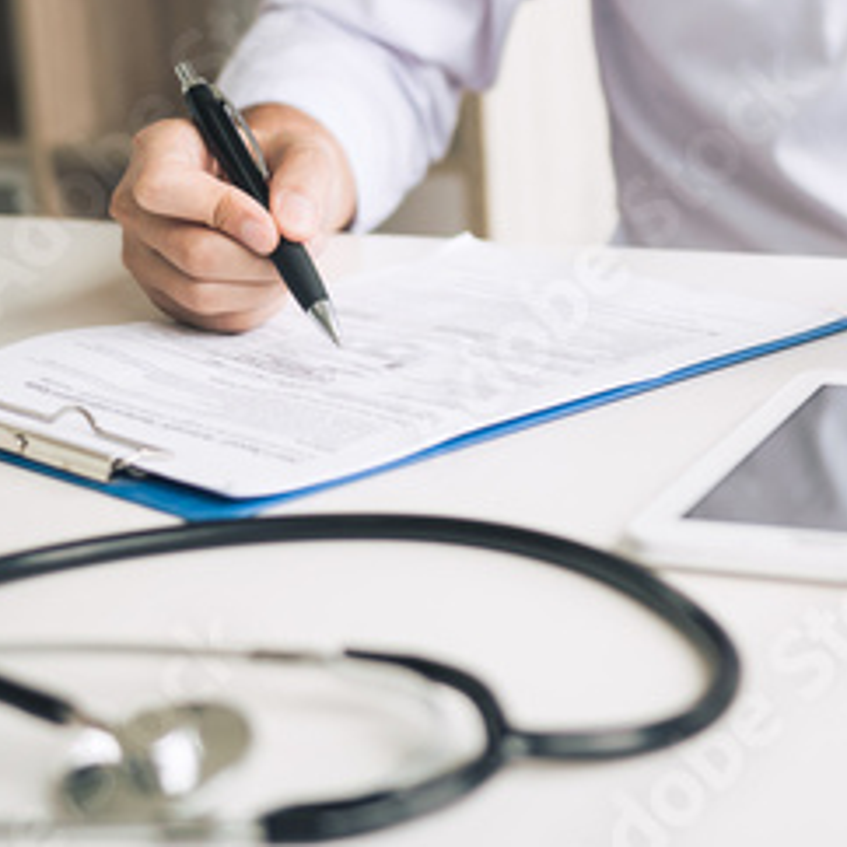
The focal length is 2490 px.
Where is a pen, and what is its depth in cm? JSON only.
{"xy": [253, 187], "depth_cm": 100.9}
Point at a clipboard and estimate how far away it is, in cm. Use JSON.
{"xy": [194, 502], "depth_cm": 79.9}
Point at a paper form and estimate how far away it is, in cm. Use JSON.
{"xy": [376, 379], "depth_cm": 91.0}
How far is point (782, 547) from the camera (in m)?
0.745
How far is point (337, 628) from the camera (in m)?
0.717
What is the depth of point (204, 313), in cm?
97.6
